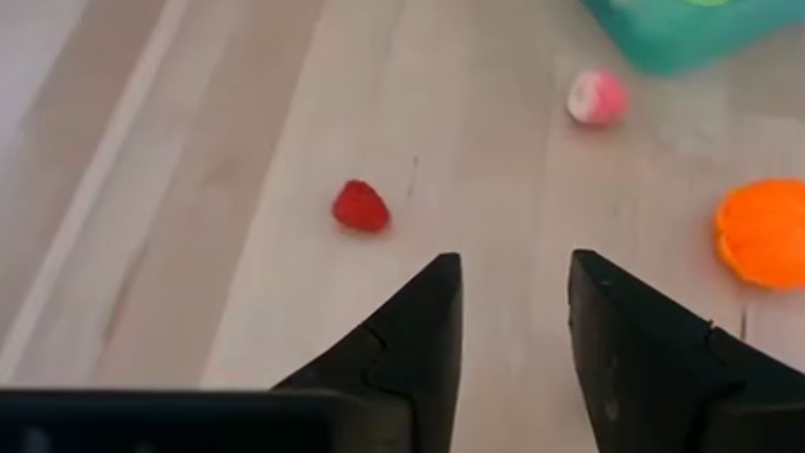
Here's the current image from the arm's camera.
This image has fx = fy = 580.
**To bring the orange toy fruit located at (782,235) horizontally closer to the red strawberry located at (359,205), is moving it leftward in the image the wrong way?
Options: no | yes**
no

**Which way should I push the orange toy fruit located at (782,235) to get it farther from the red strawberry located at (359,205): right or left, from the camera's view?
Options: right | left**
right

